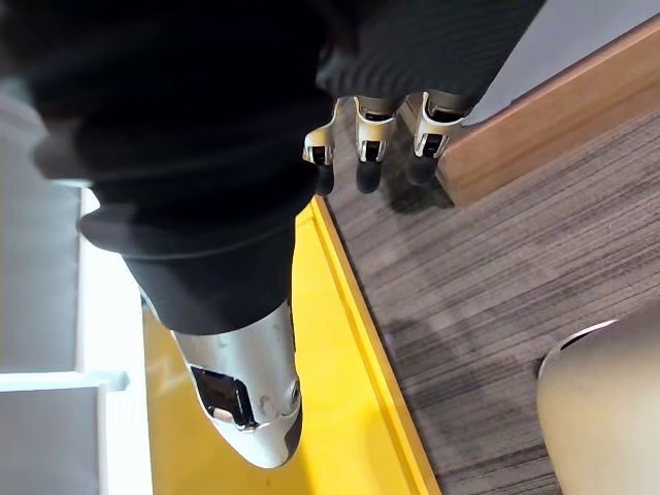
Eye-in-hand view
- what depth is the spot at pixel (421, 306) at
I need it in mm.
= 602
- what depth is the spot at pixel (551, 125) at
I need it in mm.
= 478
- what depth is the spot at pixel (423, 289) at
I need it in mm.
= 609
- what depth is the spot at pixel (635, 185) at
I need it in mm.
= 495
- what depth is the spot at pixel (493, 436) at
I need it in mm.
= 495
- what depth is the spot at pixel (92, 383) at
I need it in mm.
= 859
